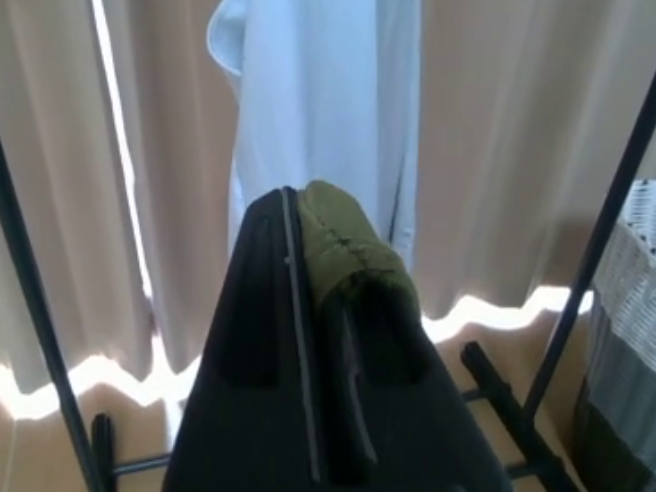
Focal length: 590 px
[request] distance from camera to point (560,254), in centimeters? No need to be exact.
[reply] 122 cm.
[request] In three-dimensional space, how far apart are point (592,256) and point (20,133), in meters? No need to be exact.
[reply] 0.80 m.
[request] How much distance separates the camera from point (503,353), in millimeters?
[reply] 1205 mm.
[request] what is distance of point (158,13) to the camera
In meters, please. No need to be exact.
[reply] 0.72 m.
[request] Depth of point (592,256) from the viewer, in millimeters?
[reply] 820 mm.
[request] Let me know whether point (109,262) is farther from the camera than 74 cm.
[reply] Yes.
